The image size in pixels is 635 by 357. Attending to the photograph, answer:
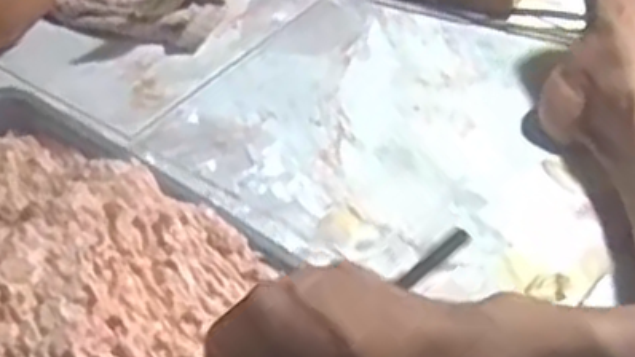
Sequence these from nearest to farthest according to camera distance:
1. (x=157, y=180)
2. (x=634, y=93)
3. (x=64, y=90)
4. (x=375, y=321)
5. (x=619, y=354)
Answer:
(x=619, y=354) < (x=375, y=321) < (x=157, y=180) < (x=634, y=93) < (x=64, y=90)

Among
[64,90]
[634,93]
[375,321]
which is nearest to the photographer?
[375,321]

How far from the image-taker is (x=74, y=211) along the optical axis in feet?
2.081

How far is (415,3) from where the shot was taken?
42.97 inches

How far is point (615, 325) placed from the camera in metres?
0.380

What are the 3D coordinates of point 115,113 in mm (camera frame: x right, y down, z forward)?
(-175, -57, 934)

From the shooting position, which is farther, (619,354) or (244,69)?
(244,69)

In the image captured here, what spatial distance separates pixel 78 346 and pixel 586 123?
0.502 metres

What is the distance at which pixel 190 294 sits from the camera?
2.065 feet

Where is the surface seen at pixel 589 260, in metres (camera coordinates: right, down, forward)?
(0.215, 0.065, 0.826)

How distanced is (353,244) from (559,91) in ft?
0.780

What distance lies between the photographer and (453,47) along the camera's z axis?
102.7 cm

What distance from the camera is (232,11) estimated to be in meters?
1.065

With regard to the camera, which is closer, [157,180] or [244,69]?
[157,180]

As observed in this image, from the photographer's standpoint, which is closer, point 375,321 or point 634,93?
point 375,321

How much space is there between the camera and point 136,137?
0.915 meters

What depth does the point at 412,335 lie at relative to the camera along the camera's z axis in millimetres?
394

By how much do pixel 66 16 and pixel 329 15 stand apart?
256 millimetres

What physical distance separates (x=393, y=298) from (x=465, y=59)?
624 mm

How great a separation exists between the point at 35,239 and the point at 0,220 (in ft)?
0.116

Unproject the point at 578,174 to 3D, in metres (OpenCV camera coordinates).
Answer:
(0.226, -0.003, 0.907)

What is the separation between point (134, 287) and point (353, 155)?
1.070 ft

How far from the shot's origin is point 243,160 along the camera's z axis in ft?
2.969
